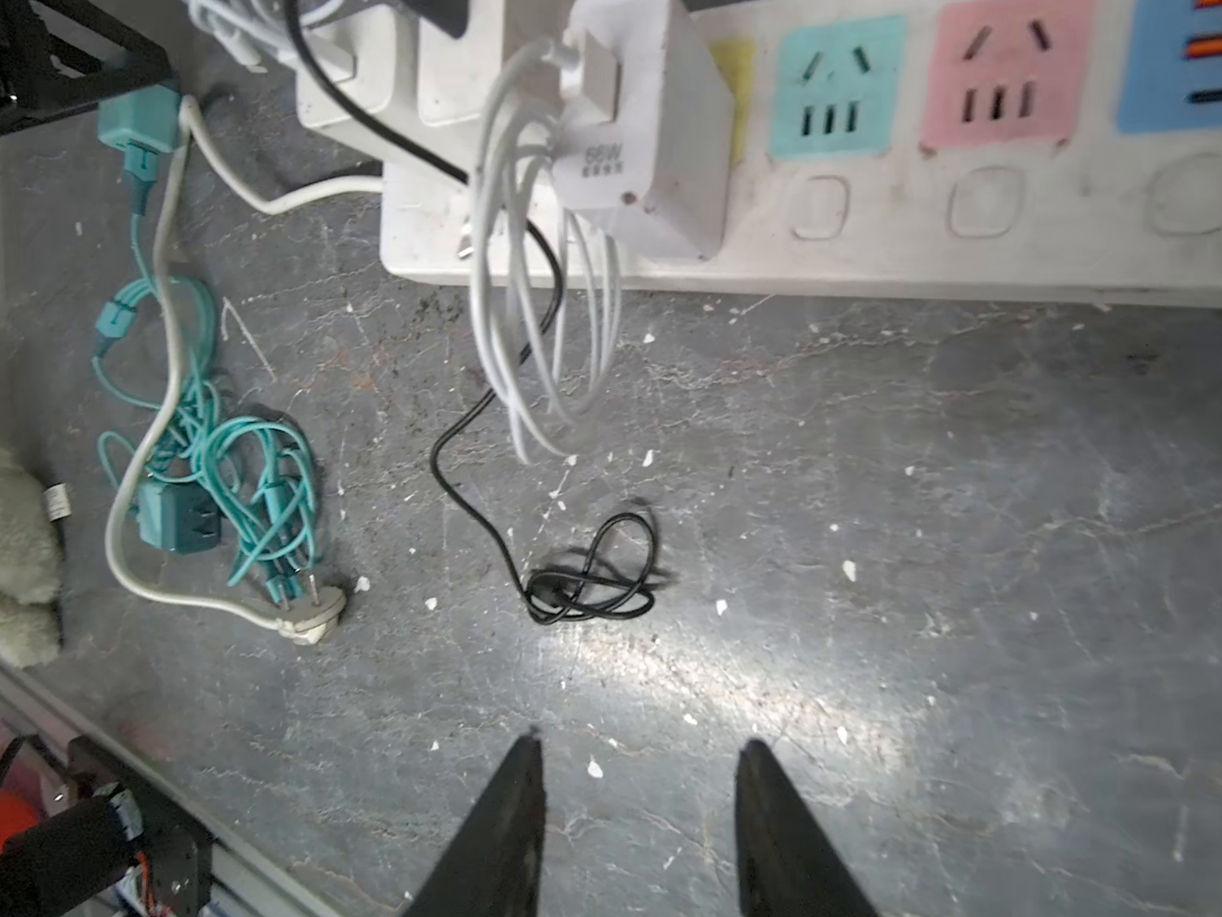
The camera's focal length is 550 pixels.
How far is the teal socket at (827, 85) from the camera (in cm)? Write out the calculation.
Real size ≈ 3.4 cm
Edges: (777, 80), (896, 93)
Apparent size = √((896 - 777)² + (93 - 80)²) = 120 px
Depth = focal length · real size / apparent size = 550 · 3.4 / 120 = 15.6 cm
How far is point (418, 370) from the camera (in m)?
0.274
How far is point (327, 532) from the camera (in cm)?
31.3
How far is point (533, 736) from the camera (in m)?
0.259
